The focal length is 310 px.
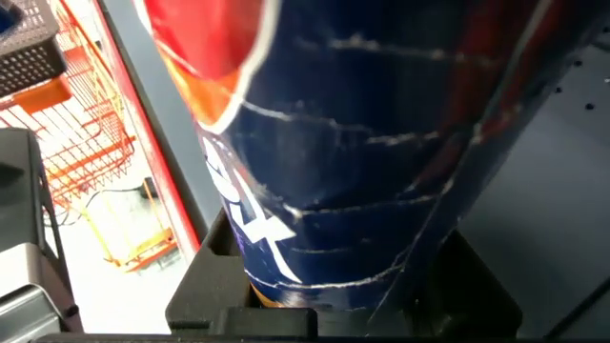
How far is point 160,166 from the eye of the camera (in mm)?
264

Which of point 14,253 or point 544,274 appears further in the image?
point 14,253

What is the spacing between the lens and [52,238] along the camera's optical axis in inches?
13.92

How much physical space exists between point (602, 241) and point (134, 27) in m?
0.517

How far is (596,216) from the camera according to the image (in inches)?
8.77

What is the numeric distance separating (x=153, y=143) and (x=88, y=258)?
1241 millimetres

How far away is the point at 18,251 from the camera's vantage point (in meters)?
0.309

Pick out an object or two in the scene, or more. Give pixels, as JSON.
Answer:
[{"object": "orange wire cart", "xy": [85, 162]}]

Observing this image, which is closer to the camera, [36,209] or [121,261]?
[36,209]

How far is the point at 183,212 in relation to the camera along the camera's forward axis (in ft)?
0.773

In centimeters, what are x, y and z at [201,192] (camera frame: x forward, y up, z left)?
(24.9, -1.7, 8.1)

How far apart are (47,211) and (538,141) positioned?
0.521 metres

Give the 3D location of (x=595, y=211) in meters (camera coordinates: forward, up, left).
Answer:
(0.225, -0.029, -0.212)

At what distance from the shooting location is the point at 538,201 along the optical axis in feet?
0.774

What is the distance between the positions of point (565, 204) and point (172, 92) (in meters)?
0.362

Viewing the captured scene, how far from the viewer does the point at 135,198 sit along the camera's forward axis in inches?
53.51

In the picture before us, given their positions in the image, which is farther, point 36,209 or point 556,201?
point 36,209

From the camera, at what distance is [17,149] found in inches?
15.80
